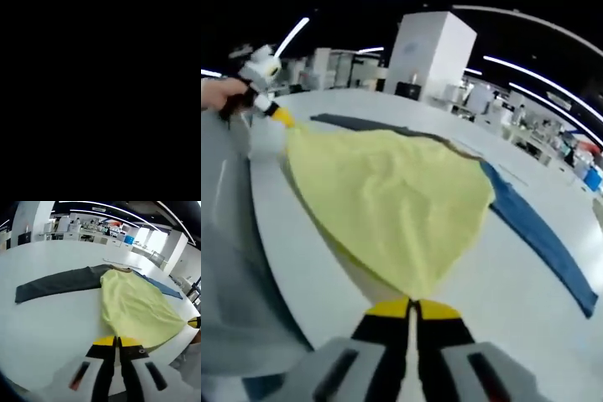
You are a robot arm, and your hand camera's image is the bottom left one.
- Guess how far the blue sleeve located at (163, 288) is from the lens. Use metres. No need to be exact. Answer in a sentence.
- The range from the camera to the blue sleeve located at (163, 288) is 0.45 m.
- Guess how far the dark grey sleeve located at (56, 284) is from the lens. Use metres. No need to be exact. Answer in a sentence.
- The range from the camera to the dark grey sleeve located at (56, 284) is 0.27 m.
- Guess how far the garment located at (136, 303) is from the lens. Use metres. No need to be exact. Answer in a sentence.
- The range from the camera to the garment located at (136, 303) is 0.29 m.
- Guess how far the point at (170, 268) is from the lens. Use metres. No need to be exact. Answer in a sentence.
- The range from the camera to the point at (170, 268) is 3.27 m.
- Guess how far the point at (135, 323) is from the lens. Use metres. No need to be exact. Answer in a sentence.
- The range from the camera to the point at (135, 323) is 0.23 m.
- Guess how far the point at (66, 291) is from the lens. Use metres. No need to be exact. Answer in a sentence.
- The range from the camera to the point at (66, 291) is 0.26 m.
